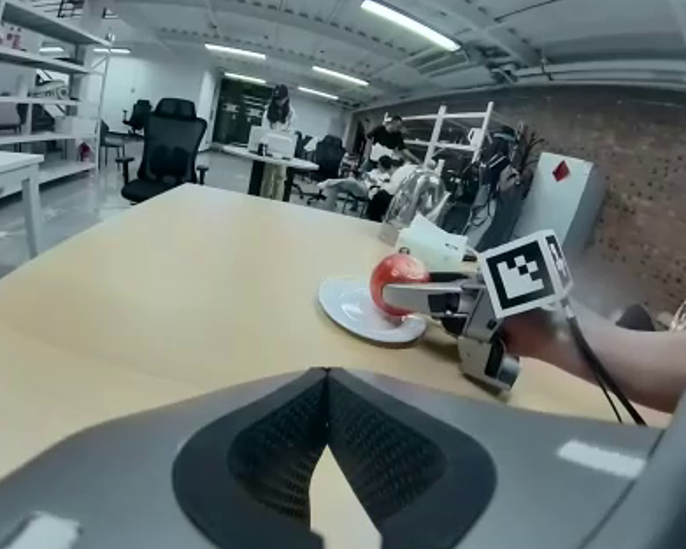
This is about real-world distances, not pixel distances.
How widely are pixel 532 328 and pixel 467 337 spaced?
70 millimetres

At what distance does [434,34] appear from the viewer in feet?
6.891

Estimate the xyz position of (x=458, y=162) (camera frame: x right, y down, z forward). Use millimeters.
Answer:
(1640, -1531, 3367)

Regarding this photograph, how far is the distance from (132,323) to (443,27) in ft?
13.484

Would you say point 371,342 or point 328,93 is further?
point 328,93

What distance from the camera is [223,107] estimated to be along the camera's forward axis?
175.48 inches

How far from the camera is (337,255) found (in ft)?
1.740

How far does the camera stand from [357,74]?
174.48 inches

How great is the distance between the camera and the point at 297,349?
272 mm

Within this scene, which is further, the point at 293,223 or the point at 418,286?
the point at 293,223

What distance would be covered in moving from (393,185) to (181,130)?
224.7cm

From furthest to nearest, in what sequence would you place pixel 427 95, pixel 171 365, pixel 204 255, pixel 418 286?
1. pixel 427 95
2. pixel 204 255
3. pixel 418 286
4. pixel 171 365

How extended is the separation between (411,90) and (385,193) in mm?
3353

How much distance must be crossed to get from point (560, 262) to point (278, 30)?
526.8 centimetres

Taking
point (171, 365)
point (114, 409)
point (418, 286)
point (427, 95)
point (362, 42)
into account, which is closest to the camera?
point (114, 409)

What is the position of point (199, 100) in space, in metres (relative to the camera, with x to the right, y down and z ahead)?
(-2.937, -3.552, 4.295)

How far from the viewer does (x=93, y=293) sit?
0.224 metres

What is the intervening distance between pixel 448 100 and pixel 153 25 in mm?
5857

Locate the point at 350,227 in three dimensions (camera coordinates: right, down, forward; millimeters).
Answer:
(21, -134, 744)

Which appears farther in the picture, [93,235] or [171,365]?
[93,235]

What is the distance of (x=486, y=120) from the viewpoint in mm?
2569

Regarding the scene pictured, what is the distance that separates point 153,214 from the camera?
17.55 inches

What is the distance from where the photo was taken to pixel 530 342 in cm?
25.3
